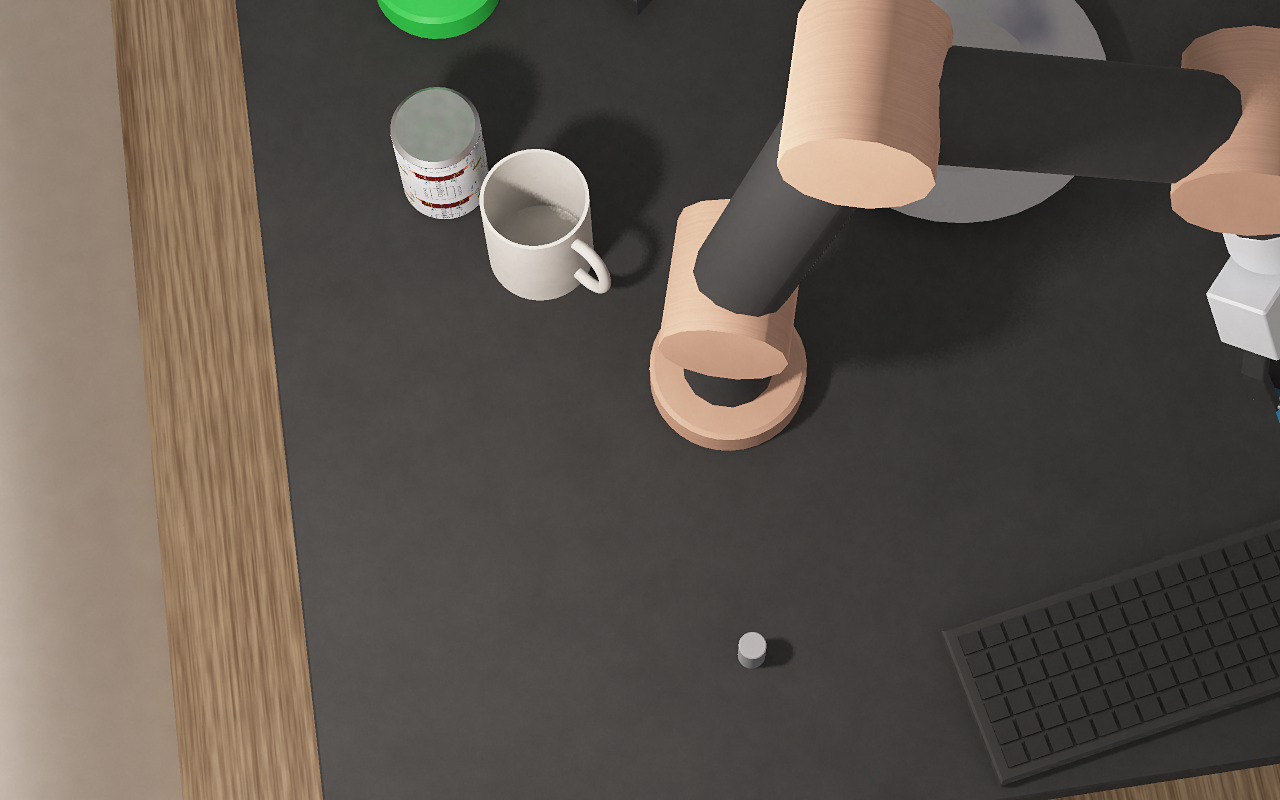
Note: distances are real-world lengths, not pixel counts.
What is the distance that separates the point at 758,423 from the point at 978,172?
306 millimetres

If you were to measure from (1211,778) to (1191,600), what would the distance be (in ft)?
2.945

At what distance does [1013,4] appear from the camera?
217.0 cm

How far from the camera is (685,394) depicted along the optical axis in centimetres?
202.7

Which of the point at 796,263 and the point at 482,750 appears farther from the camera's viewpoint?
the point at 482,750

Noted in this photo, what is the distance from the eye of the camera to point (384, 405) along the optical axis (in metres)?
2.065

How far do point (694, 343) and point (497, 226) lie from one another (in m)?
0.317

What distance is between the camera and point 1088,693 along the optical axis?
195.7 centimetres

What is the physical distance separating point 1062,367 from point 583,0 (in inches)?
20.90

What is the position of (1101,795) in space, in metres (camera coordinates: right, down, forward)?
(0.522, 0.447, 2.808)

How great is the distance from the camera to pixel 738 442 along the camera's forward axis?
6.643 feet

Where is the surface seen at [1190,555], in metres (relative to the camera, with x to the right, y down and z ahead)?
(0.442, 0.125, 1.997)

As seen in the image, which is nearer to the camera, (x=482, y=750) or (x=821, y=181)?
(x=821, y=181)

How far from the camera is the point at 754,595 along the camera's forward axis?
2.005m

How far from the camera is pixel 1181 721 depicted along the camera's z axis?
1.953 m

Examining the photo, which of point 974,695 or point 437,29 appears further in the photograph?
point 437,29

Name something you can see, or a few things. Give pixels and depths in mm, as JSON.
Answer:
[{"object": "can", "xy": [439, 152], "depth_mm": 2021}, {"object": "cylinder", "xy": [752, 650], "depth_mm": 1956}]

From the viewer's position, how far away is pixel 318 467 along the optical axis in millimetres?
2047
